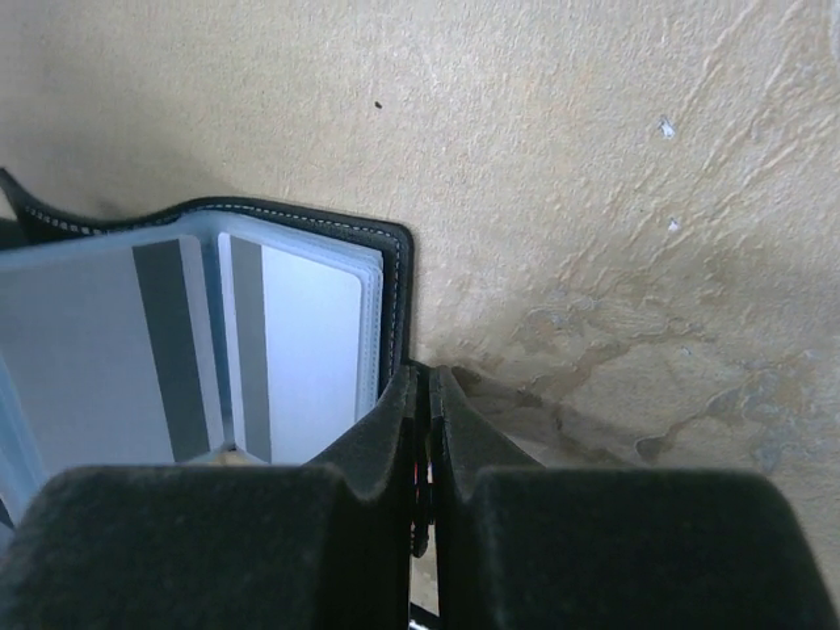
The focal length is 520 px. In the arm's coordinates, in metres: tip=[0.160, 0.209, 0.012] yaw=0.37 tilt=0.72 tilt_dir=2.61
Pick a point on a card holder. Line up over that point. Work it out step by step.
Card holder: pixel (394, 256)
Where the gripper would land: (431, 370)
Offset right in the image ≈ -0.009 m
Offset up in the image ≈ 0.034 m
Image right, in the arm's axes = (cos(yaw), sin(yaw)) = (cos(0.37), sin(0.37)) = (0.932, 0.362)
Image up, in the arm's axes = (-sin(yaw), cos(yaw)) = (-0.362, 0.932)
Move = offset right × image right + offset up × image up = -0.009 × (0.932, 0.362) + 0.034 × (-0.362, 0.932) = (-0.021, 0.028) m
Goal = tip + move = (0.160, 0.209) + (-0.021, 0.028) = (0.139, 0.237) m
Distance to move = √((-0.021)² + 0.028²) = 0.035 m
Lined up before moving (within 0.02 m)? 0.035 ≥ 0.02, so no
